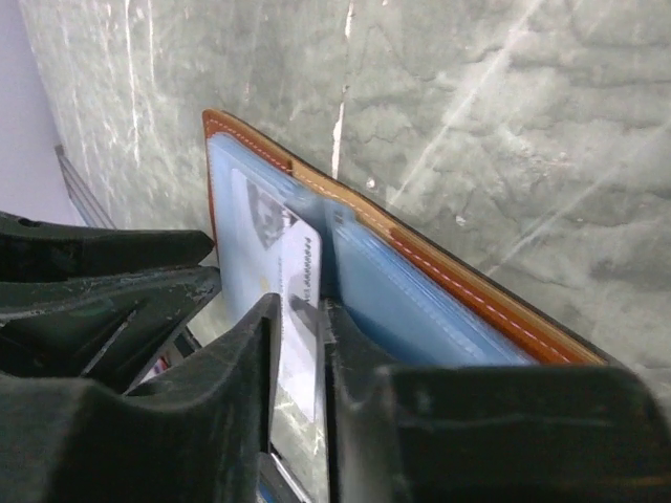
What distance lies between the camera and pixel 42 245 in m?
0.19

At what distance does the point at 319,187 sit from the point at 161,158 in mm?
153

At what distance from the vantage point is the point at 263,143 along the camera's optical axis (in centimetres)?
15.4

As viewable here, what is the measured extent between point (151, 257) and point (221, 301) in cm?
5.5

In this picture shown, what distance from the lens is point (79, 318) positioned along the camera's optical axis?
174 millimetres

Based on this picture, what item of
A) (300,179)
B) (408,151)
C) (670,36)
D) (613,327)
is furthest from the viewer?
(300,179)

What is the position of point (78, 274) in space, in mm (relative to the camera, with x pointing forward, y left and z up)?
(203, 118, -10)

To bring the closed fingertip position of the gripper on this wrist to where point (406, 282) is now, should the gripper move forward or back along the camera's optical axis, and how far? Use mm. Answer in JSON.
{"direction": "back", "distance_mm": 37}

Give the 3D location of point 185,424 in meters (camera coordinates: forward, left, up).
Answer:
(0.058, 0.019, -0.022)

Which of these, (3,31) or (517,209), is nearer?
(517,209)

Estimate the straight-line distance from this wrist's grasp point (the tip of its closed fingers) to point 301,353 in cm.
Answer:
2.7

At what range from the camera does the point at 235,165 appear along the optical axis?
0.530 feet

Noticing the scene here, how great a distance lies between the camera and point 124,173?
13.16 inches

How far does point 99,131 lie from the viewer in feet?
1.16

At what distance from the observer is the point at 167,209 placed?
0.28m

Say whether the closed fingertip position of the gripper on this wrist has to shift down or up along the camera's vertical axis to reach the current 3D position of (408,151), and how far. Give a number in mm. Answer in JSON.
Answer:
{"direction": "up", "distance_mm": 42}

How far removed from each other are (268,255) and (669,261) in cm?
11.7

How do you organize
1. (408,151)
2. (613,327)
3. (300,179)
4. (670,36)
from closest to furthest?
1. (670,36)
2. (613,327)
3. (408,151)
4. (300,179)

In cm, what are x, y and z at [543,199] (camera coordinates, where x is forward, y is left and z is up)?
(8.6, -3.9, 1.0)

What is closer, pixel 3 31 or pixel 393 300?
pixel 393 300

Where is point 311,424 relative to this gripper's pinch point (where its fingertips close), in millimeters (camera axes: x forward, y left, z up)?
(64, 0, -63)

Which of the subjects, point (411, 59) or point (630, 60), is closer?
point (630, 60)

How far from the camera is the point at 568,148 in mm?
79

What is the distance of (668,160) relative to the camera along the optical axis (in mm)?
69

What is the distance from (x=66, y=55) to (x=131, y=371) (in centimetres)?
28.8

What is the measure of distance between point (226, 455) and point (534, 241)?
7.1 centimetres
